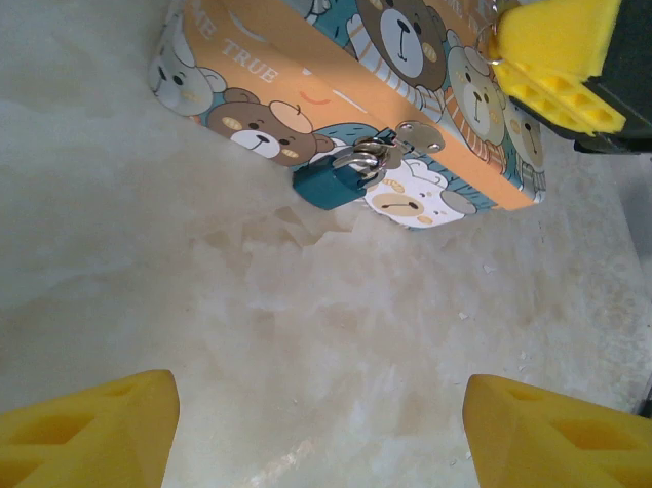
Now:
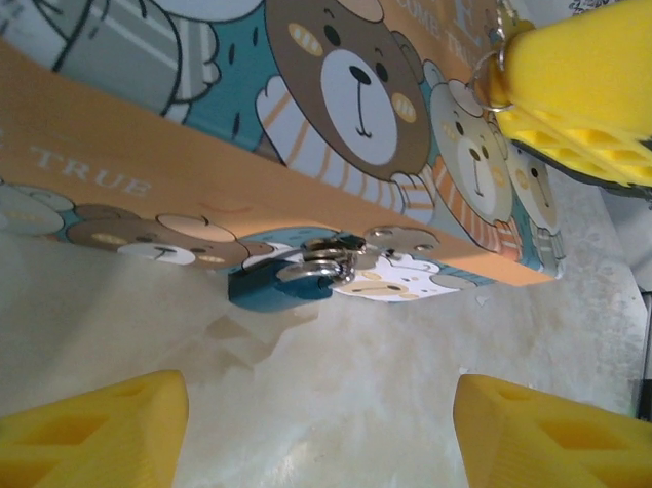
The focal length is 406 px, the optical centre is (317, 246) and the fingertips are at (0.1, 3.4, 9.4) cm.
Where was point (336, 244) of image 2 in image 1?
[376, 141]
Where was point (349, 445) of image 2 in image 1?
[362, 328]
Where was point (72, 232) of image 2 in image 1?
[212, 114]
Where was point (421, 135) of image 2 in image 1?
[438, 71]
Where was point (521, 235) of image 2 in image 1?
[506, 158]
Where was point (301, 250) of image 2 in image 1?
[352, 147]
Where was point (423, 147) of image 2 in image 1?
[439, 78]
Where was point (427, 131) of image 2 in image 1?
[443, 70]
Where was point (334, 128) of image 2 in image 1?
[385, 49]
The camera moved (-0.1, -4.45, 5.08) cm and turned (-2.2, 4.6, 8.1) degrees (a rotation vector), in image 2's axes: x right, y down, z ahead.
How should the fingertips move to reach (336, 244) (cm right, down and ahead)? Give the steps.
Match in image 1: (376, 141)
Lens distortion: small
Corrected for the turn = (376, 141) rotated by (2.2, -4.6, -8.1) degrees = (327, 120)
Disparity in y = 120 − 244 = -124 px
Pixels from centre = 120 − 246 = -126 px
Depth = (focal length × move down − pixels from centre × move ahead) / disparity = (406 × (-4.45) − (-126) × 5.08) / (-124) = (-1806.7 − (-640.08)) / (-124) = -1166.62 / (-124) = 9.4 cm
Right of the camera = (x − centre x) × depth / focal length = (336 − 317) × 9.4 / 406 = 0.4 cm
Down from the camera = (y − centre y) × depth / focal length = (244 − 246) × 9.4 / 406 = 0.0 cm
From the fingertips = (right, down, depth) − fingertips = (0.4, 0.0, 9.4) − (0.1, 3.4, 9.4) = (0.3, -3.4, 0.0) cm
Between the fingers? no
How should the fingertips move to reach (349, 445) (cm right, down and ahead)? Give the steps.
Match in image 1: (362, 328)
Lens distortion: small
Corrected for the turn = (362, 328) rotated by (2.2, -4.6, -8.1) degrees = (339, 307)
Disparity in y = 307 − 445 = -138 px
Pixels from centre = 307 − 246 = 61 px
Depth = (focal length × move down − pixels from centre × move ahead) / disparity = (406 × (-4.45) − 61 × 5.08) / (-138) = (-1806.7 − 309.88) / (-138) = -2116.58 / (-138) = 15.3 cm
Right of the camera = (x − centre x) × depth / focal length = (349 − 317) × 15.3 / 406 = 1.2 cm
Down from the camera = (y − centre y) × depth / focal length = (445 − 246) × 15.3 / 406 = 7.5 cm
From the fingertips = (right, down, depth) − fingertips = (1.2, 7.5, 15.3) − (0.1, 3.4, 9.4) = (1.1, 4.1, 5.9) cm
Between the fingers? no
